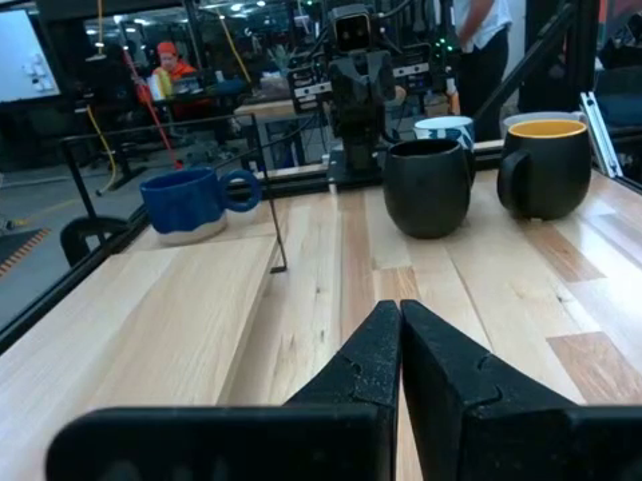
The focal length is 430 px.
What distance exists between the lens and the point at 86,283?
1.548 ft

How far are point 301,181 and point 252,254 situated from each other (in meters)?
0.363

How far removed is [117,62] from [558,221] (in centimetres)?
476.9

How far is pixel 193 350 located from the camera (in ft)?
1.055

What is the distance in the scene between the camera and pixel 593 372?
11.39 inches

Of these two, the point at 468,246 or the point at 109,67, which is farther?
the point at 109,67

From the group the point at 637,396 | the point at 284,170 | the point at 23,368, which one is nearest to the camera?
the point at 637,396

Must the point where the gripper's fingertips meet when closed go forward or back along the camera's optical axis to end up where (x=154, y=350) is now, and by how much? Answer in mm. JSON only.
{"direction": "forward", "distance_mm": 223}

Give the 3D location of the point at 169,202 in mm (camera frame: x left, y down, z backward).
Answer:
(202, -51, -601)

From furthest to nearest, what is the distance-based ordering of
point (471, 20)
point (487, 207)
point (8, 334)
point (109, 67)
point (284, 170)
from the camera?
point (109, 67)
point (471, 20)
point (284, 170)
point (487, 207)
point (8, 334)

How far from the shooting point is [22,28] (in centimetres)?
469.8

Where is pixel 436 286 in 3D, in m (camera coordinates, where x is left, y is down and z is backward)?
(-0.117, 0.046, -0.427)

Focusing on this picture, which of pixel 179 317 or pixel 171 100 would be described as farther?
pixel 171 100

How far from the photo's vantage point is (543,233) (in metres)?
0.490

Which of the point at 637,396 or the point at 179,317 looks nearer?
the point at 637,396

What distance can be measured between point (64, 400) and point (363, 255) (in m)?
0.320

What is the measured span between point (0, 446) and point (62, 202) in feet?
15.910

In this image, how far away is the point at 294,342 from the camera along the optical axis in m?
0.380

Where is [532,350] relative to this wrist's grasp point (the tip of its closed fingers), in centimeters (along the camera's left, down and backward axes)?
(-14.4, 6.5, -21.1)

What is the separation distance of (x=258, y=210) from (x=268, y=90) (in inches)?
69.55

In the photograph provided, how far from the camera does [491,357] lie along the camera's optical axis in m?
0.071

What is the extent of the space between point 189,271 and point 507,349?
0.308 meters

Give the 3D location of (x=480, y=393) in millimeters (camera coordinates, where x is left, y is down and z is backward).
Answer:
(-22, 22, -59)

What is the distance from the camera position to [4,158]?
5209 mm

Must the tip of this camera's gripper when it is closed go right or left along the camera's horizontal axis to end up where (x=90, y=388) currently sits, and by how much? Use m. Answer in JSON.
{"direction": "left", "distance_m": 0.174}

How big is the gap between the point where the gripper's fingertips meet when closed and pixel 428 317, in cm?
1.8

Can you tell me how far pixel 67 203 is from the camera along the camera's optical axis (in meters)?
4.408
